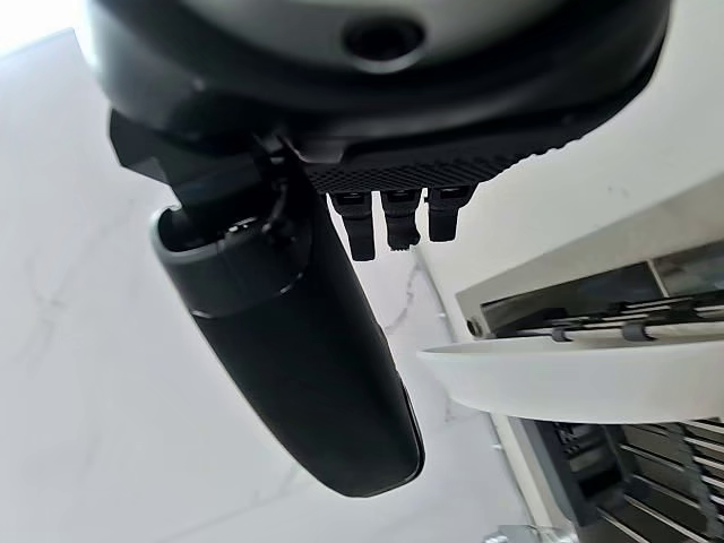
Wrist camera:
Q1. Quick one: the spot at pixel (401, 417) nearer the lens than the spot at pixel (474, 200)?
A1. yes

Q2. Report the point-to-point distance between the spot at pixel (199, 493) and the spot at pixel (112, 253). Use a full sentence.
A2. Measured in 3D, the distance from the spot at pixel (199, 493) to the spot at pixel (112, 253) is 0.374 m.

Q3. Estimate how far from the lens the spot at pixel (199, 493) is. Use a full sentence.
A3. Looking through the camera, the spot at pixel (199, 493) is about 0.493 m away.

Q4. For this image, determine the depth of the spot at pixel (437, 498). Use a full sentence.
A4. Along the camera's viewing axis, the spot at pixel (437, 498) is 0.497 m out.

Q5. Does the spot at pixel (112, 253) fall at a range of less than 1 m from the camera?
A5. yes

Q6. Estimate the camera's range to the spot at pixel (158, 24). Use a full sentence.
A6. The range from the camera to the spot at pixel (158, 24) is 0.040 m.

